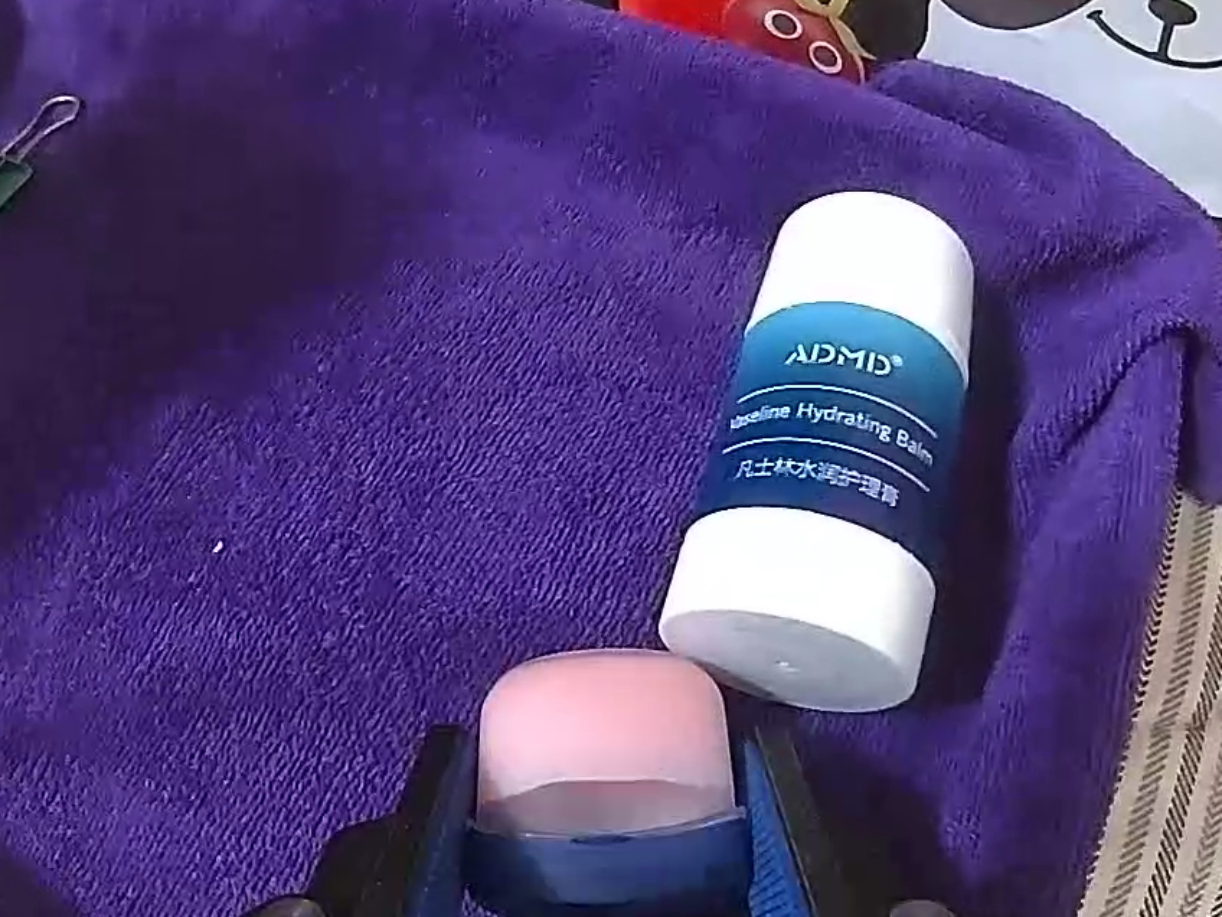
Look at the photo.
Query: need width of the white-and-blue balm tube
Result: About 3.3 centimeters, judging by the image.
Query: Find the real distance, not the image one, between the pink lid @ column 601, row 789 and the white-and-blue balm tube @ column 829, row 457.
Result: Around 5.0 centimeters.
